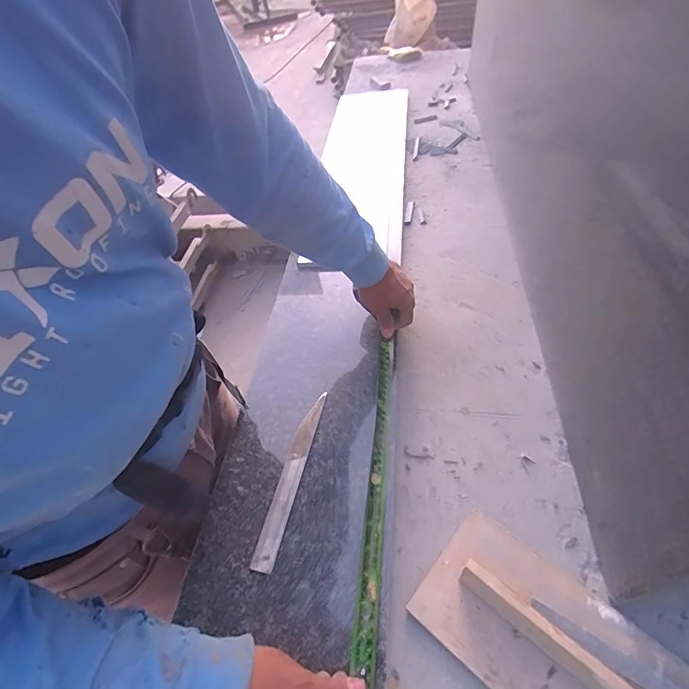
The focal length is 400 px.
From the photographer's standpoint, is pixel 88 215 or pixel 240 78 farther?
pixel 240 78

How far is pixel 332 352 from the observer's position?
62.7 cm

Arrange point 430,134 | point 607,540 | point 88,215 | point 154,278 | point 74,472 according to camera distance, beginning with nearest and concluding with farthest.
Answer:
1. point 88,215
2. point 74,472
3. point 154,278
4. point 607,540
5. point 430,134

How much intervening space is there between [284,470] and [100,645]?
0.789 feet

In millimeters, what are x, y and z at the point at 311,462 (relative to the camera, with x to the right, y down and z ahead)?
(-41, 148, 507)

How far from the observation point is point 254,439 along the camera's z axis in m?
0.540

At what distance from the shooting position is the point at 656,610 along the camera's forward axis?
39.4 centimetres

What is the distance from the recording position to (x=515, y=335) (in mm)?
640

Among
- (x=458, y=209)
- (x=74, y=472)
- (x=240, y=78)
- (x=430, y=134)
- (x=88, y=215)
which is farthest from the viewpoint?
(x=430, y=134)

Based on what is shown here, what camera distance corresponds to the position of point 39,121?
0.172m

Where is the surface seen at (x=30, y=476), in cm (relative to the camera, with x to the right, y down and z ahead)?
(-16.7, 7.0, 21.4)

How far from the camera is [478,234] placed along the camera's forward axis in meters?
0.826

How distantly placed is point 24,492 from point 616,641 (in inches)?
19.05

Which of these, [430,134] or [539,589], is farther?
[430,134]

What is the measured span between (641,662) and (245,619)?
0.365 meters

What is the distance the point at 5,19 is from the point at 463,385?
0.556 metres

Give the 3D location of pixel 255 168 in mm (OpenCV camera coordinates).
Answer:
(-82, -162, 371)

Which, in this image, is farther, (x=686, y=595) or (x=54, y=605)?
(x=686, y=595)

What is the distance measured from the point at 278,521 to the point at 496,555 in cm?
23.8

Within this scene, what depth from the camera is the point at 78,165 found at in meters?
0.191

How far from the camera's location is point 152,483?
31.9cm

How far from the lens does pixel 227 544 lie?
1.490 feet

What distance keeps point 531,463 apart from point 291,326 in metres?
0.409
